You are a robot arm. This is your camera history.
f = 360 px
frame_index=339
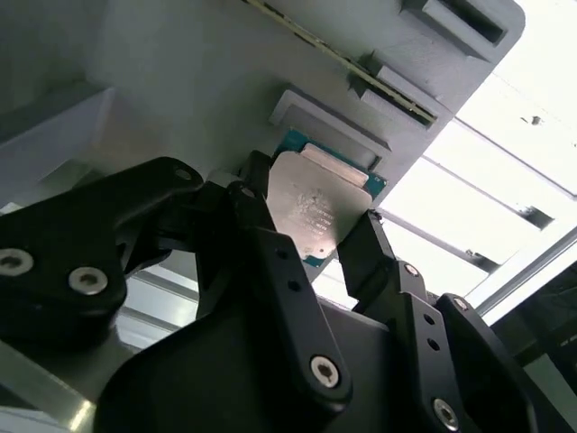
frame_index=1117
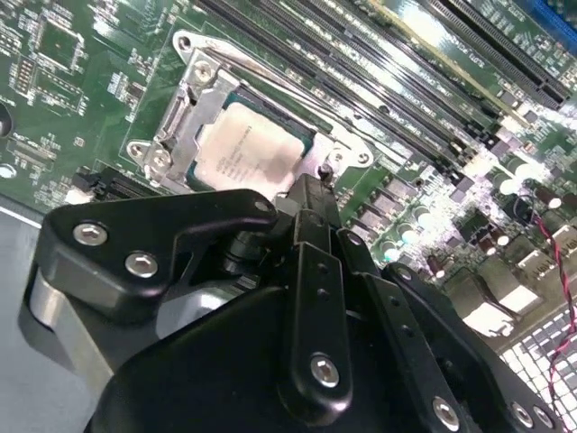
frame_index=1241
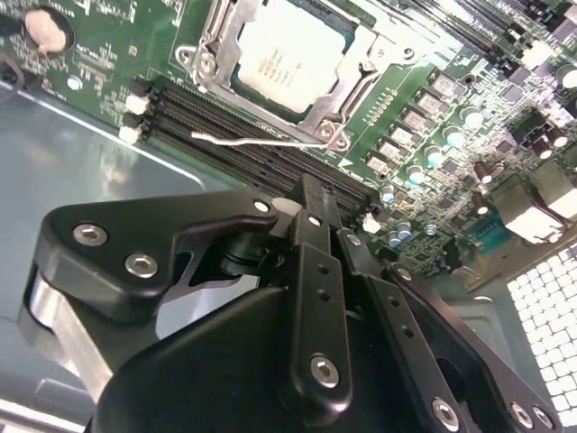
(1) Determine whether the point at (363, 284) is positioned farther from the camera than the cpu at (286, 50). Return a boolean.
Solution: False
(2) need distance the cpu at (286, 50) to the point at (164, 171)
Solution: ~4.1 inches.
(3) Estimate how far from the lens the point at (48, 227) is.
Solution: ~2.7 inches.
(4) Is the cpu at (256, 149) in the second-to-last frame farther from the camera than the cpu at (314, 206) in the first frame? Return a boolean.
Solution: True
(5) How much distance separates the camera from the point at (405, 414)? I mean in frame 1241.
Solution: ~2.6 inches.
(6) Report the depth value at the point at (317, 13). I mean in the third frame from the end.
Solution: ~5.7 inches.
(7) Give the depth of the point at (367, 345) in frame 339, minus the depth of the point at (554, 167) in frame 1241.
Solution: -4.0 inches.
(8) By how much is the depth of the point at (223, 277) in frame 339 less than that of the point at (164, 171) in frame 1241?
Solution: 4.8 inches.
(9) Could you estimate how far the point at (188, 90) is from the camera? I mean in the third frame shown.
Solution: ~7.7 inches.
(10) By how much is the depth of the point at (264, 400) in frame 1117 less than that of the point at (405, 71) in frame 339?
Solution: 3.7 inches.
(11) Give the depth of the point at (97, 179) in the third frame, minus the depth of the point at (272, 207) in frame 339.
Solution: 1.9 inches.
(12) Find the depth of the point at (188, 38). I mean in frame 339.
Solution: ~6.0 inches.
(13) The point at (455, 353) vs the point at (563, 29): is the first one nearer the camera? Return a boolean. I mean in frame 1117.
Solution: True
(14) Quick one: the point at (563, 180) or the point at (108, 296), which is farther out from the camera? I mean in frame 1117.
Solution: The point at (563, 180).
